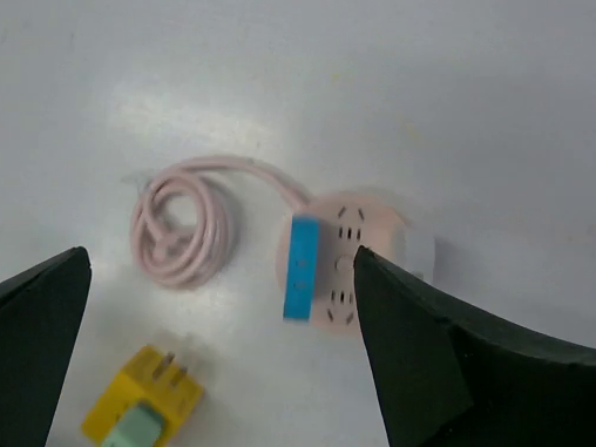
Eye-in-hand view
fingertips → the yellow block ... 0.22m.
